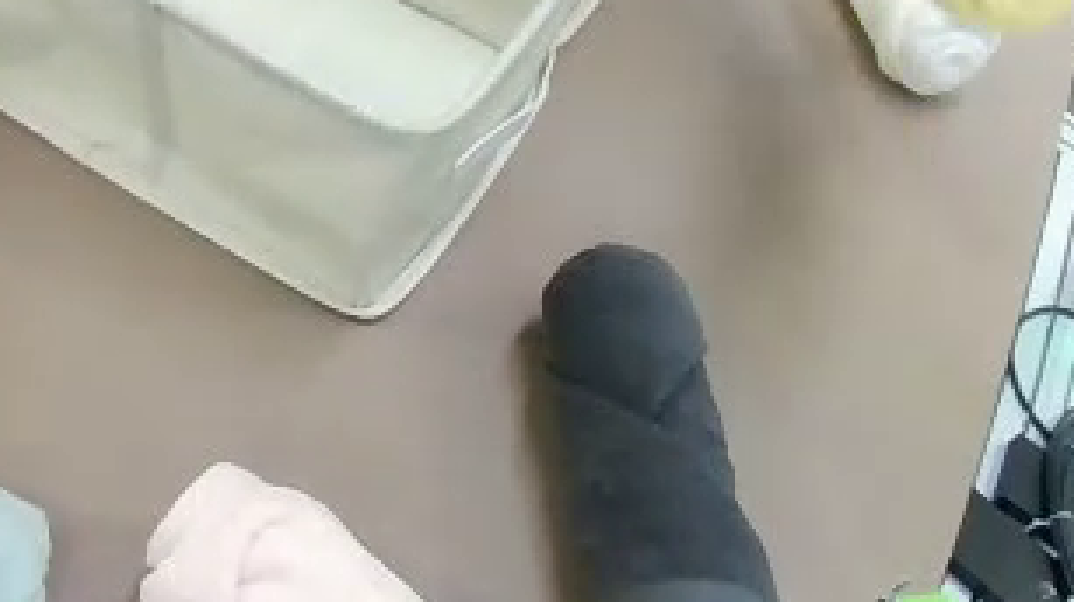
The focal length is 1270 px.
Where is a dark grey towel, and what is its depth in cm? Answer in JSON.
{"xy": [666, 554], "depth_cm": 51.0}
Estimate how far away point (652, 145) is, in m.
0.729
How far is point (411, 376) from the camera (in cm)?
61.4
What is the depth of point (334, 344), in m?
0.615
